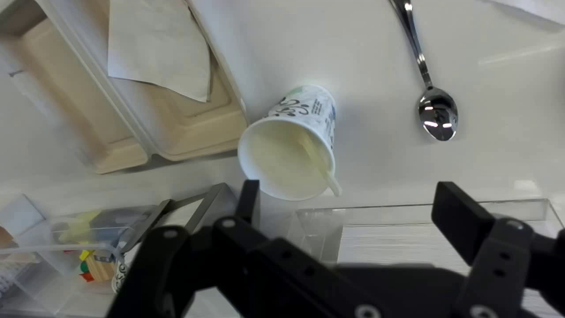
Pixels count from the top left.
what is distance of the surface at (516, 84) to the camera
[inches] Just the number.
12.0

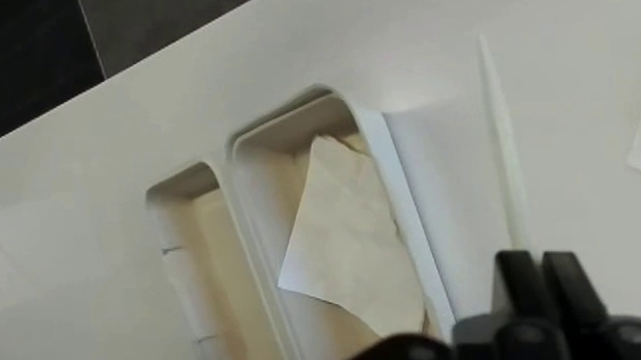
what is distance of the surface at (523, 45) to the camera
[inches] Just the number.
16.1

